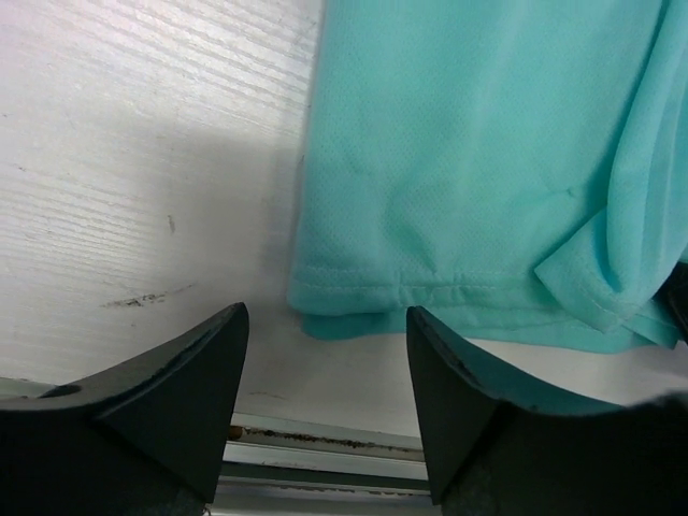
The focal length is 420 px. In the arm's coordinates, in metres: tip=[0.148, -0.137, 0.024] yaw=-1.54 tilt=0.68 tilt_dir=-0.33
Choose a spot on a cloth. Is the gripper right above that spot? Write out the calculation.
Cloth: pixel (496, 163)
Where the gripper would land: (325, 308)
Offset right in the image ≈ 0.066 m
Offset up in the image ≈ 0.051 m
Image right, in the arm's axes = (cos(yaw), sin(yaw)) = (cos(-1.54), sin(-1.54)) = (0.031, -1.000)
Image up, in the arm's axes = (-sin(yaw), cos(yaw)) = (1.000, 0.031)
Move = offset right × image right + offset up × image up = 0.066 × (0.031, -1.000) + 0.051 × (1.000, 0.031) = (0.053, -0.064) m
Goal = tip + move = (0.148, -0.137) + (0.053, -0.064) = (0.201, -0.201) m
Length of the move = √(0.053² + (-0.064)²) = 0.083 m
Lined up (within 0.02 m)? 0.083 ≥ 0.02, so no
